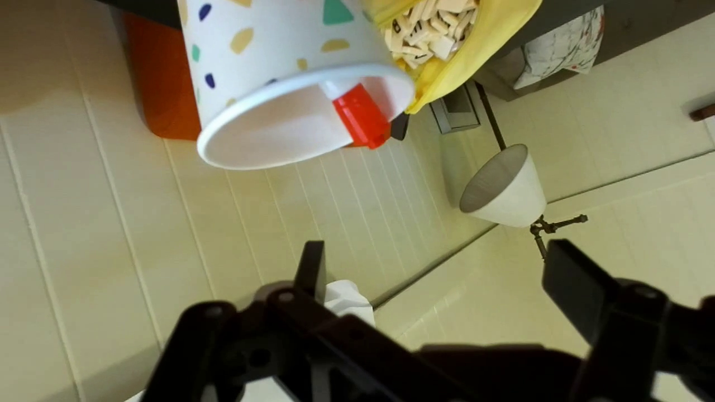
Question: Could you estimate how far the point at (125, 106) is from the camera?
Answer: 49.9 centimetres

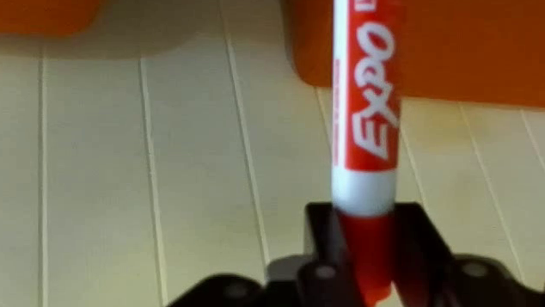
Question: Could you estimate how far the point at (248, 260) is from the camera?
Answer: 47.6 centimetres

